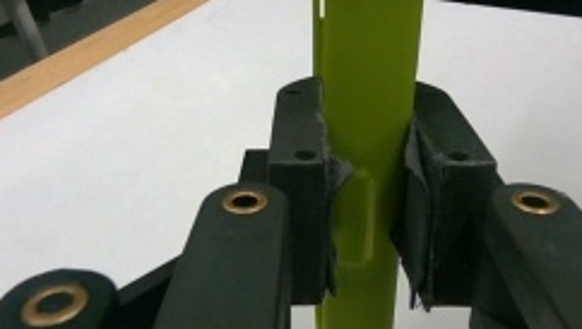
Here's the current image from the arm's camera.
Query: How far back from the lens is the point at 513,246? Answer in a sentence.
Result: From where the picture was taken, the point at 513,246 is about 6.8 centimeters away.
Query: Please estimate how far the green phone case at 366,37 lies from the point at 513,246. Answer in a sentence.
Result: The segment joining the green phone case at 366,37 and the point at 513,246 has a length of 4.1 centimeters.
Query: quick q: the green phone case at 366,37 under 17 centimeters from the cam? (yes/no)
Result: yes
Query: Depth-wise, the point at 131,231 or the point at 244,18: which comes first? Answer in a sentence.
Result: When the point at 131,231 and the point at 244,18 are compared by distance to the camera, the closer is the point at 131,231.
